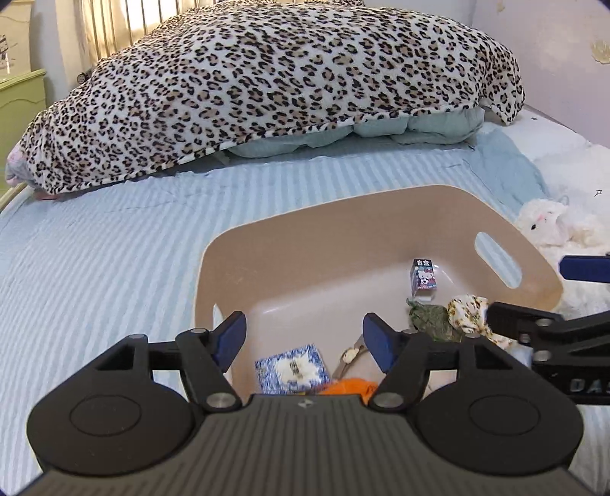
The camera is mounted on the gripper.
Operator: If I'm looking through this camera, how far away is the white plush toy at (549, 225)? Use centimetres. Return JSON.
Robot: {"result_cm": 28.3}
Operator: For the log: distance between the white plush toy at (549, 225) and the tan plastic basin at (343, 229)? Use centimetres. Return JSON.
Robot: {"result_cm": 29.5}
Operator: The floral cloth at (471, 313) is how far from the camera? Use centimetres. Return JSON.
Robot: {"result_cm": 25.4}
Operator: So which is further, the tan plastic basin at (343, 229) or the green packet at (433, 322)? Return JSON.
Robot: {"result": "tan plastic basin"}
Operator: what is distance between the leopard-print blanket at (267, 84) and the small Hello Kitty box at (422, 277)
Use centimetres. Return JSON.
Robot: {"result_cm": 46.5}
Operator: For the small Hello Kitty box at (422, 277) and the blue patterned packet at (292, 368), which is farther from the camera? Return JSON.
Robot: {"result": "small Hello Kitty box"}
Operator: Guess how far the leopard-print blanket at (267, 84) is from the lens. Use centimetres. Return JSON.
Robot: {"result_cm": 50.6}
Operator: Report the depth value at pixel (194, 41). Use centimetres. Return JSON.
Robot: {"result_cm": 48.3}
